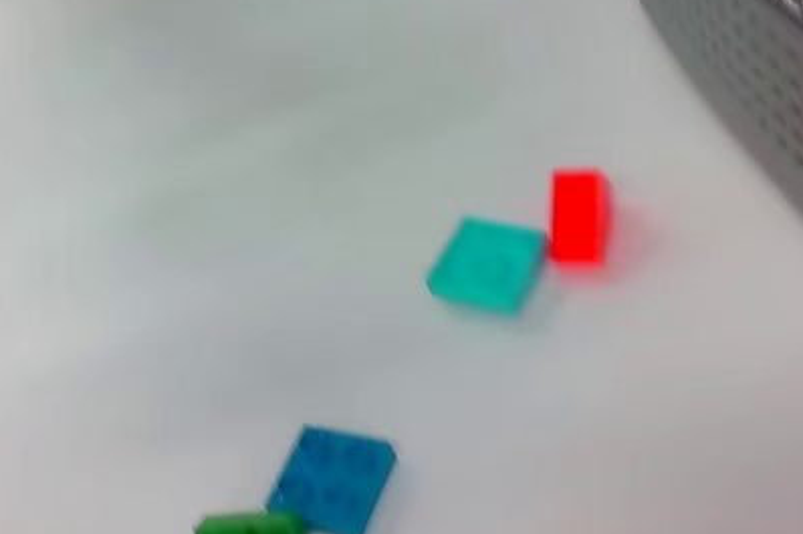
Give me the range from the camera to the blue block near (333, 476). 14.8 inches.
How much distance separates the camera from the teal block near (491, 260)? 16.3 inches.
How wide is the blue block near (333, 476) where the fingers would close on it? 1.2 inches.
Estimate the teal block near (491, 260)'s real width, not how big it looks in the image. 1.3 inches.
